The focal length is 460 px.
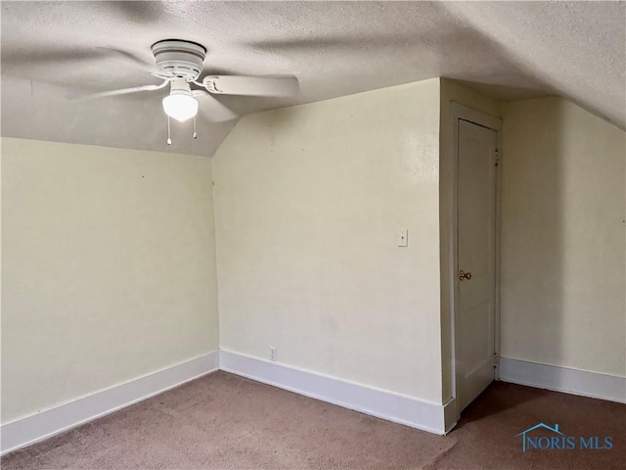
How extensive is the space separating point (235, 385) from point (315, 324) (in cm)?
85

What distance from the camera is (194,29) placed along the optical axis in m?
1.82

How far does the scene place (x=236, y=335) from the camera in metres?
3.79

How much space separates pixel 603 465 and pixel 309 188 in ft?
7.63

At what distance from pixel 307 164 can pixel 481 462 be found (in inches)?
82.7

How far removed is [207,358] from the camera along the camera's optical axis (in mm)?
3805

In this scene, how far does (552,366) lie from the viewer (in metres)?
3.30

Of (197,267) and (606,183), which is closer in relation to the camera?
(606,183)

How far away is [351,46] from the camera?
6.77ft

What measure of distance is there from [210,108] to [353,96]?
0.97 metres

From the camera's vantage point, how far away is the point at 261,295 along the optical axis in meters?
3.58

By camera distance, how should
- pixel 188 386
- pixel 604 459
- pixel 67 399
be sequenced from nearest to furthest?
pixel 604 459 → pixel 67 399 → pixel 188 386

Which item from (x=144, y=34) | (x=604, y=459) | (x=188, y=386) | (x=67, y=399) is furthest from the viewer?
(x=188, y=386)

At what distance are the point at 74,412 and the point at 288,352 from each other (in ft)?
4.79

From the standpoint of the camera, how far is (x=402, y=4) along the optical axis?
163 centimetres

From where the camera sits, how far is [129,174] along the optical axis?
10.6 ft

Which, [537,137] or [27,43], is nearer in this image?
[27,43]

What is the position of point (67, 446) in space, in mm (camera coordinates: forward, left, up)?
(2666, 1432, -1238)

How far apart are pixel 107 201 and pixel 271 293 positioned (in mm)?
1339

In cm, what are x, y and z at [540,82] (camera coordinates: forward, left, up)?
(269, -134, 90)

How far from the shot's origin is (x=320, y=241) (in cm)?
320

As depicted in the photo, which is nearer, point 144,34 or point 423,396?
point 144,34

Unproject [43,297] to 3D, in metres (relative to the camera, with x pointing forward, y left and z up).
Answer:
(2.79, 1.65, -0.38)
